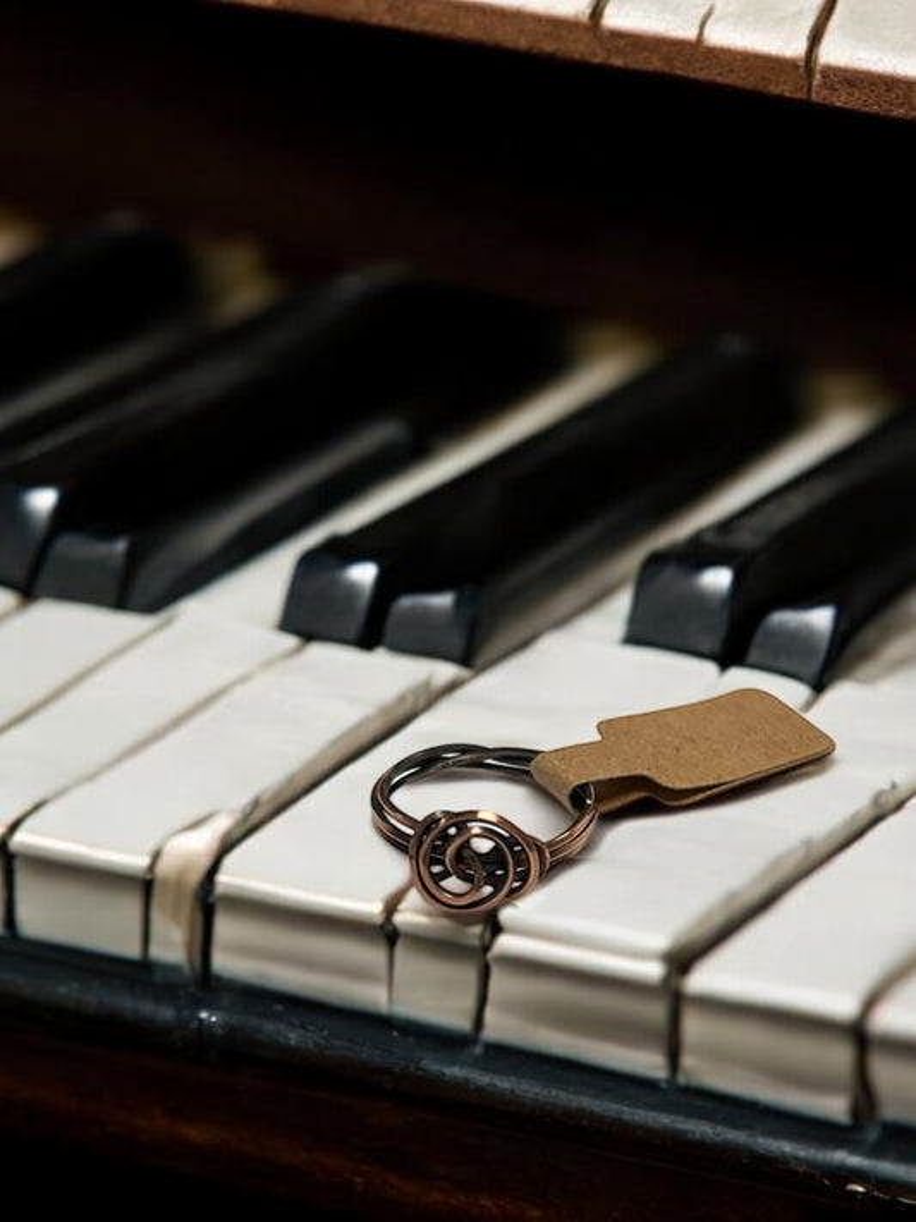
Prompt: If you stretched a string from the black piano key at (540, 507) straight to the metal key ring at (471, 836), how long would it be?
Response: 102 millimetres.

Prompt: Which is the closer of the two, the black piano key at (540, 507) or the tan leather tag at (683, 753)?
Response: The tan leather tag.

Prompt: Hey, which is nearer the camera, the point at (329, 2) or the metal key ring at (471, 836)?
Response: The metal key ring at (471, 836).

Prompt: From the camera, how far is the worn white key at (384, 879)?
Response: 374 millimetres.

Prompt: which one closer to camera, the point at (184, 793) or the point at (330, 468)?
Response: The point at (184, 793).

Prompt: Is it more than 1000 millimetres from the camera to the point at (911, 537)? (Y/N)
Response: N.

